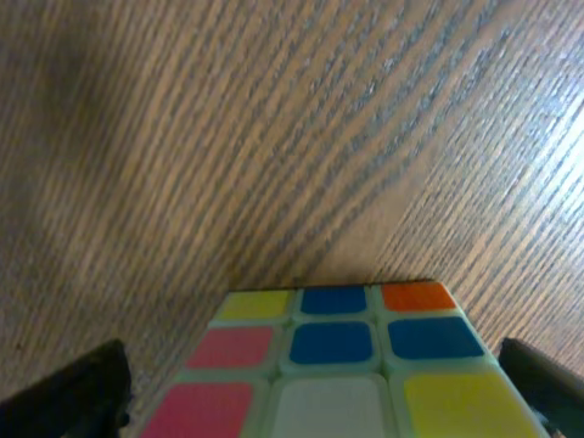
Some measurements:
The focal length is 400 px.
**Question:** Which is at less depth: the spot at pixel (529, 381) or the spot at pixel (479, 230)?
**Answer:** That's the spot at pixel (529, 381).

**Question:** Would the spot at pixel (442, 29) be more than 2in from the camera in this shot?
**Answer:** Yes.

**Question:** distance the spot at pixel (566, 409) and the spot at pixel (125, 129)
**Answer:** Around 4.2in, point to point.

**Question:** I'm trying to tell which is farther from the camera, the spot at pixel (285, 264) or the spot at pixel (566, 409).
**Answer:** The spot at pixel (285, 264) sits farther back.

**Question:** So how far away from us is the spot at pixel (125, 129) in this picture?
**Answer:** 3.9in or so.

